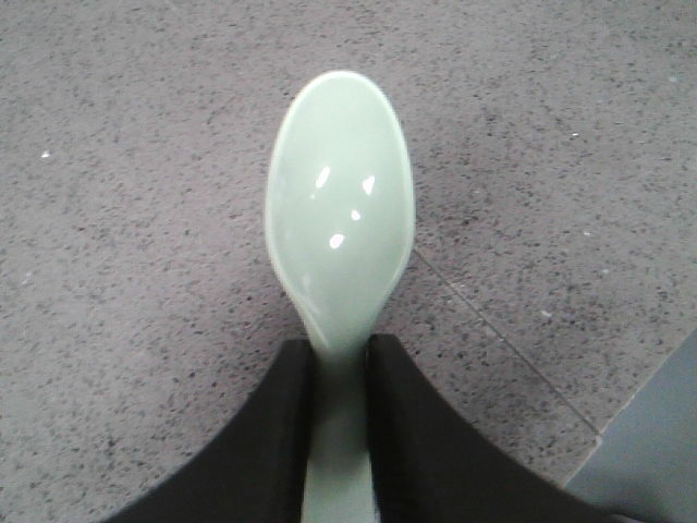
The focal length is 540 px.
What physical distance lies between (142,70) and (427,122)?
168mm

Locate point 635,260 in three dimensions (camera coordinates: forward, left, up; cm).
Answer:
(26.9, -14.7, -1.1)

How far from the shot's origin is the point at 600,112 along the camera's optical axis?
0.974ft

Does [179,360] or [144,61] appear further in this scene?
[144,61]

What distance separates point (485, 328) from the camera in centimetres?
26.0

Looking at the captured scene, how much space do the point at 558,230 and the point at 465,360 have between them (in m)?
0.083

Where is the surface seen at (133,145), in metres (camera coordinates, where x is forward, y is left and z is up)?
(0.300, 0.112, 0.052)

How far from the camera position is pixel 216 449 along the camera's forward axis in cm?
7.6

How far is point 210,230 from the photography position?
11.09 inches

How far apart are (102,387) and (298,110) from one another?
200mm

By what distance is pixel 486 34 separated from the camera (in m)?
0.317

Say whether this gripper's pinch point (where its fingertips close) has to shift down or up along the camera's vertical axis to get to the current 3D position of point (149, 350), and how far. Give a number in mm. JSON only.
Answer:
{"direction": "down", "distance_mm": 24}

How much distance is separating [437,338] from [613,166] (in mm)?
133

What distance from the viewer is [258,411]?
0.282ft

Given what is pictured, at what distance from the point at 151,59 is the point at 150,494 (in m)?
0.301

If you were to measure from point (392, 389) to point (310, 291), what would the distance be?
3.1 centimetres

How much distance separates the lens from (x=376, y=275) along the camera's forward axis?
116 mm

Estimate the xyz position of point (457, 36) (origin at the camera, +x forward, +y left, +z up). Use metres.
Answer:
(0.317, -0.071, 0.118)

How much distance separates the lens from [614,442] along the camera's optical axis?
0.244 metres

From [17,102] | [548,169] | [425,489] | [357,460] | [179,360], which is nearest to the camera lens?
[425,489]

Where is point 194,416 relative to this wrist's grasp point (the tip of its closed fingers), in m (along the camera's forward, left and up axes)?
(0.131, 0.066, -0.052)

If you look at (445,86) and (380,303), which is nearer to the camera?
(380,303)

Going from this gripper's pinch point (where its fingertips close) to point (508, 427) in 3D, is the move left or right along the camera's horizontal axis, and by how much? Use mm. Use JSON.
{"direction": "right", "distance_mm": 77}

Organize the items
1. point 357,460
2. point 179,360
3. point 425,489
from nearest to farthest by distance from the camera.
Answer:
point 425,489 → point 357,460 → point 179,360

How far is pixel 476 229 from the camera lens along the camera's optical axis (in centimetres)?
27.7

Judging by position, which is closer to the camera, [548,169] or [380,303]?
[380,303]

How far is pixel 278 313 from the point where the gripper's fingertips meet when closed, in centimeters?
14.9
